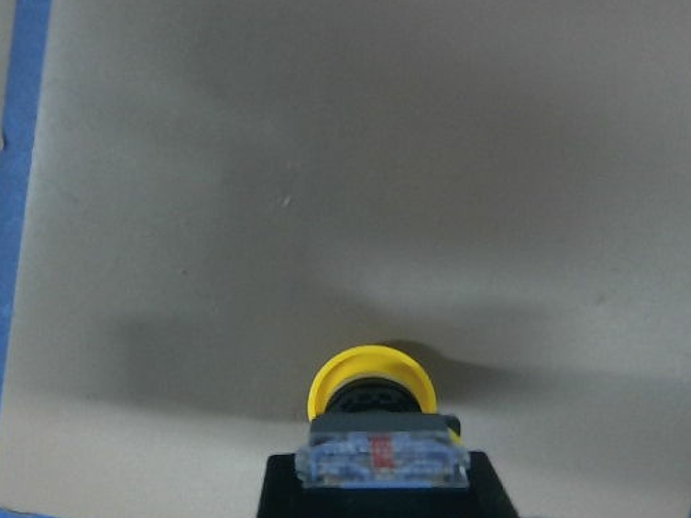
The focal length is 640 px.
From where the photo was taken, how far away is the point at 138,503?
0.688 feet

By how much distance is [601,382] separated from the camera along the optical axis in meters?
0.21

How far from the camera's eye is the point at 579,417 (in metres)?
0.21

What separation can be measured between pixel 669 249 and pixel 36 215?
19.7cm

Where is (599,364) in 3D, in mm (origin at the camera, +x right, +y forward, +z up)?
(81, 206, -34)

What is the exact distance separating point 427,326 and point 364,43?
89mm

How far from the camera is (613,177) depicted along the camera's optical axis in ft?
0.65

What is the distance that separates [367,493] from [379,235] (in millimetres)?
86

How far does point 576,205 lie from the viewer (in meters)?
0.20

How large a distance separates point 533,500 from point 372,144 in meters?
0.13

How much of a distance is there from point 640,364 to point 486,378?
4.9cm

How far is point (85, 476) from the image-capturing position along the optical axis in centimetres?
20.8

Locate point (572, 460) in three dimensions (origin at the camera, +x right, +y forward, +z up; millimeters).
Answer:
(74, 211, -66)

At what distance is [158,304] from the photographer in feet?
0.66

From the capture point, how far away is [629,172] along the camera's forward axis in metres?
0.20

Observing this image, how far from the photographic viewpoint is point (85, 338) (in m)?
0.20

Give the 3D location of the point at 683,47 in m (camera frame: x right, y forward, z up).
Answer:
(0.100, 0.192, 0.063)
